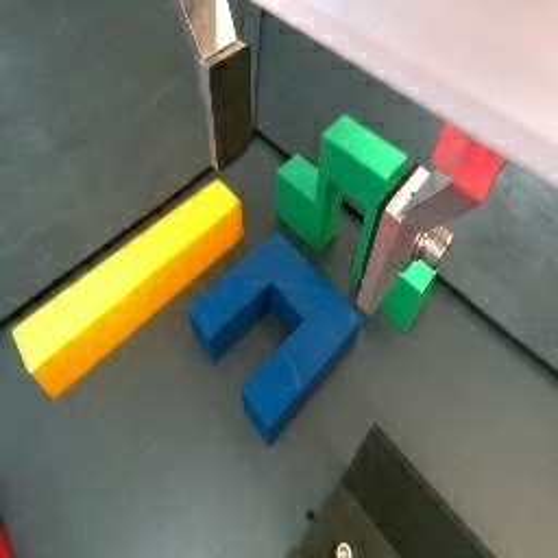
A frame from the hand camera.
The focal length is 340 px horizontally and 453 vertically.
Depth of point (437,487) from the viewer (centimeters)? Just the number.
24.0
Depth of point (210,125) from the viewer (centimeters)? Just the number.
16.0
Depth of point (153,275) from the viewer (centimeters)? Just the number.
28.7
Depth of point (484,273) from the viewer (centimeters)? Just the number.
30.2
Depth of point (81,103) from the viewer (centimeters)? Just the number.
32.4
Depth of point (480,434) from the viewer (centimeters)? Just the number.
25.7
